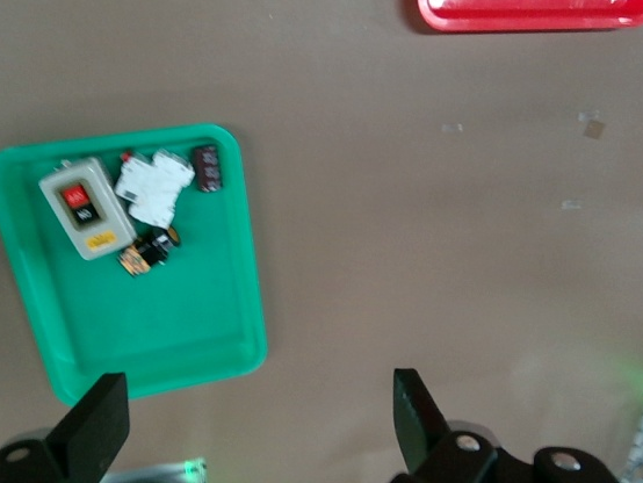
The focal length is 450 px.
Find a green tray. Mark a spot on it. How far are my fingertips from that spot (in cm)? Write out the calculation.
Where the fingertips would meet: at (263, 379), depth ≈ 16.4 cm
Green tray: at (180, 325), depth ≈ 58.4 cm
Forward = object depth - fingertip depth = 58.4 - 16.4 = 42.0 cm
Right of the fingertips ≈ -13.4 cm
Down from the fingertips ≈ 8.9 cm
Straight-line distance = sqrt(forward^2 + right^2 + down^2) = sqrt(42.0^2 + (-13.4)^2 + 8.9^2) = 45.0 cm
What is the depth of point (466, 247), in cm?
64.6
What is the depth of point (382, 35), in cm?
52.2
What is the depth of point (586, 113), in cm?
61.9
